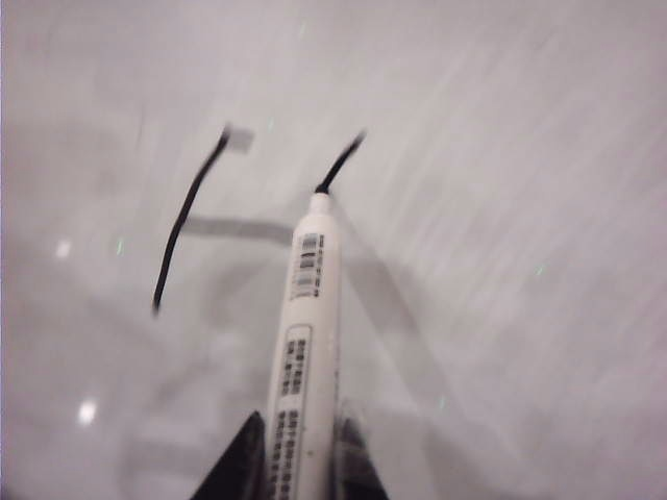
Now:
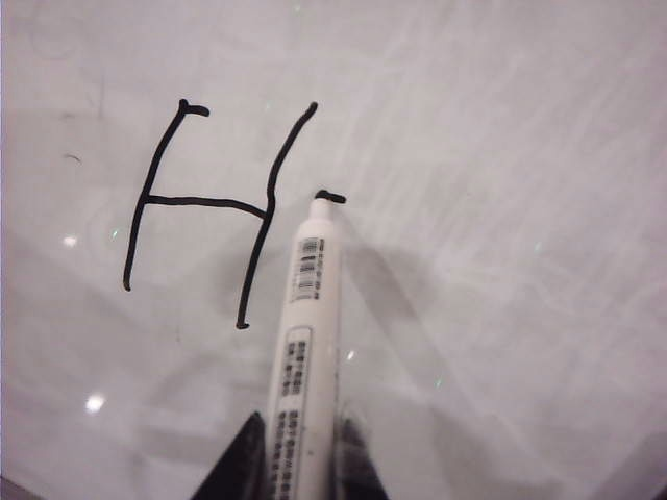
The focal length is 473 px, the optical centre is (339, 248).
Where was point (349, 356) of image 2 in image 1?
[349, 372]
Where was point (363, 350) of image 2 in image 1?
[363, 365]
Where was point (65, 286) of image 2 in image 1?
[62, 292]
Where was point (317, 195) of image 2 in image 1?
moved
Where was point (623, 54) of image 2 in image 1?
out of view
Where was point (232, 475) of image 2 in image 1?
on the gripper
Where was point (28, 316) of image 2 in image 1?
[24, 320]
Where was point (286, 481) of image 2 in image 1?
on the gripper
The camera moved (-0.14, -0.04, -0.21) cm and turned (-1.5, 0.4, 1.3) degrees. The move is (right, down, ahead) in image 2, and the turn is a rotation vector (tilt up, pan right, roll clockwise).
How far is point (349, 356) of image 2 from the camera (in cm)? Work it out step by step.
In image 1: (349, 372)
Lens distortion: small
Without the rotation = (349, 372) rotated by (1.5, -0.4, -1.3) degrees = (348, 359)
Disparity in y = 359 - 356 = 3 px, too small to triangulate
Depth by eye ≈ 18.6 cm
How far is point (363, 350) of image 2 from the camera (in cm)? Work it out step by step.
In image 1: (363, 365)
Lens distortion: small
Without the rotation = (363, 365) rotated by (1.5, -0.4, -1.3) degrees = (362, 351)
Disparity in x = 362 - 363 = -1 px, too small to triangulate
Depth by eye ≈ 18.4 cm
